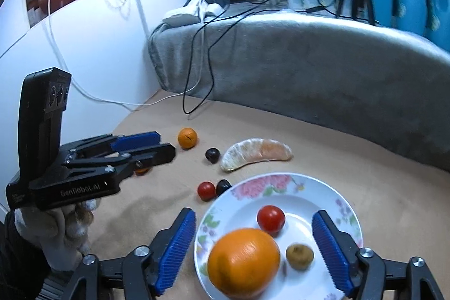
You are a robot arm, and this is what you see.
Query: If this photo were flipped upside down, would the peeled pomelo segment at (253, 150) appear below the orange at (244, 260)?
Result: yes
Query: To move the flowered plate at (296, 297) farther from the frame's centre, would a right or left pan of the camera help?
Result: left
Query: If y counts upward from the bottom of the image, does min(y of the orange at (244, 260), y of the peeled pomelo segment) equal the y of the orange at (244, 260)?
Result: yes
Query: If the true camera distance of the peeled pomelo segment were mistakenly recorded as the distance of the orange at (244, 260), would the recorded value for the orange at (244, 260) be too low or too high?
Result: too high
